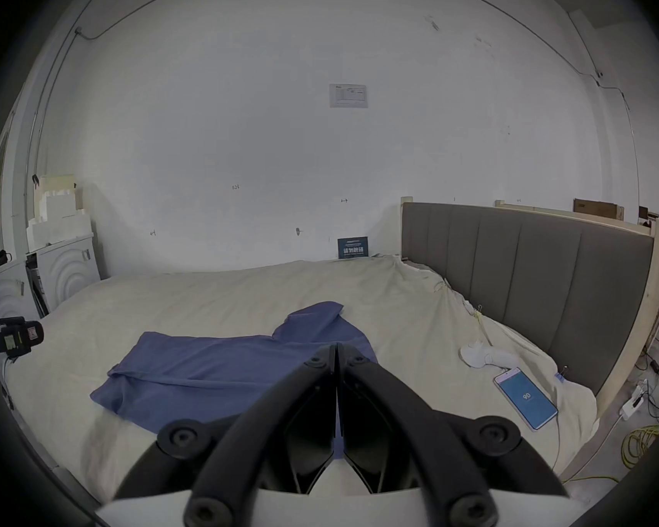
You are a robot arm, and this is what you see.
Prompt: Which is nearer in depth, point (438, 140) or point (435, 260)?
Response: point (435, 260)

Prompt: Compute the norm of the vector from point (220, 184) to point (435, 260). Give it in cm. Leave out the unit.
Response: 116.8

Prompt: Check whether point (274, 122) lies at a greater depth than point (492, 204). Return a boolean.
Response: False

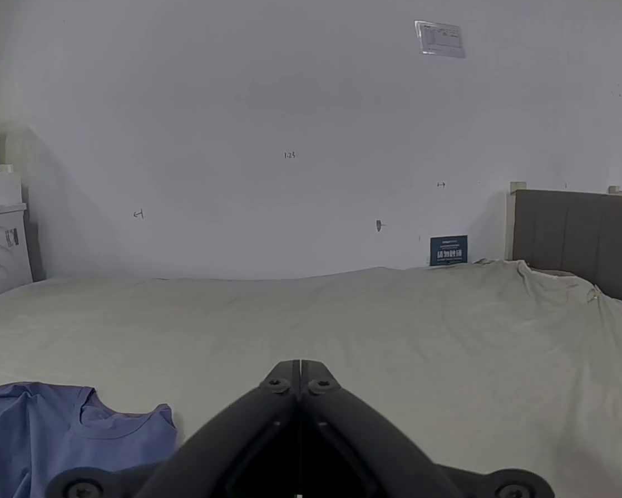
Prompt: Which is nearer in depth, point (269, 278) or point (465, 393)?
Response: point (465, 393)

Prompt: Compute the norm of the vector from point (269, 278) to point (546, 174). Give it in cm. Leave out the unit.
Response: 136.1

